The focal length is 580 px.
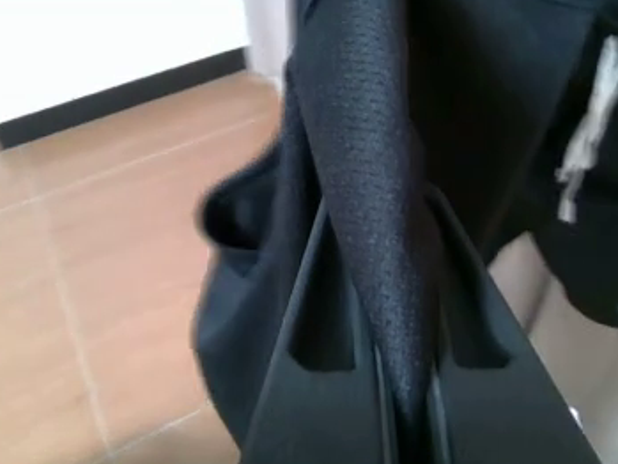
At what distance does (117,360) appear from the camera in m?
1.190

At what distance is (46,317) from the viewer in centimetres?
125.4

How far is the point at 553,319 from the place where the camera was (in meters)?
0.889

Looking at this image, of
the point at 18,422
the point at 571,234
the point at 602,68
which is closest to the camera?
the point at 602,68

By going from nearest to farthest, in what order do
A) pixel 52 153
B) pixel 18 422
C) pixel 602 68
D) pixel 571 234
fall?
pixel 602 68 → pixel 571 234 → pixel 18 422 → pixel 52 153

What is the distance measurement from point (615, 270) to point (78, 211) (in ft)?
4.110

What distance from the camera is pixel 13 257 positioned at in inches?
53.40

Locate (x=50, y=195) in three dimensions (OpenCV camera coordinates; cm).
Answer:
(-65.7, -9.3, 147.3)

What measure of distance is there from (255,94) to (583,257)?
1346 mm

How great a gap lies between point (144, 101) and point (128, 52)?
0.170 m

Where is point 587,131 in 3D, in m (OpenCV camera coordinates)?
(0.207, -0.074, 0.409)

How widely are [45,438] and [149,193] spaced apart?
2.034 feet

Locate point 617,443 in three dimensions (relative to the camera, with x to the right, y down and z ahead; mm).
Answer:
(542, 373, 972)

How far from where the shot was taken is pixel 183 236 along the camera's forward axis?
1.385m

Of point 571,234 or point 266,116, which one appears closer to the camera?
point 571,234

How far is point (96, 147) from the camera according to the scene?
1.582 meters

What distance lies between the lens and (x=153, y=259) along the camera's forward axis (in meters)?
1.344

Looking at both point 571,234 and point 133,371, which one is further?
point 133,371

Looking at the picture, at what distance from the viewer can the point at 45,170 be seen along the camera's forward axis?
1.532 metres

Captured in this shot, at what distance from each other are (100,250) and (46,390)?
1.125 feet

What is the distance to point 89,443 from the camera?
1.086m

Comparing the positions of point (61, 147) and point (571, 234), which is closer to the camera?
point (571, 234)

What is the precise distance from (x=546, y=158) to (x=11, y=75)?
1483mm
